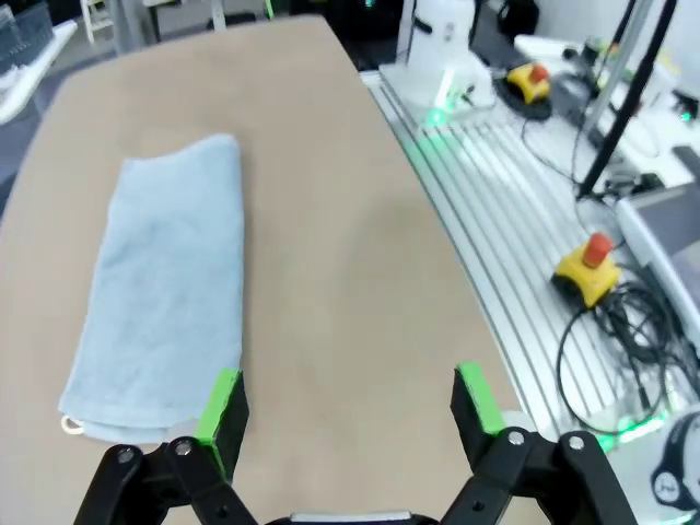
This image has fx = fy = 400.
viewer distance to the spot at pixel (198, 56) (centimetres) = 64.0
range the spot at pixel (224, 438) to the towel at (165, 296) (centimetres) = 29.8
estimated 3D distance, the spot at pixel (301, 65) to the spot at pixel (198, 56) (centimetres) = 21.2
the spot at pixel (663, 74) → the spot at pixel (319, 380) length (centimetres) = 113.5
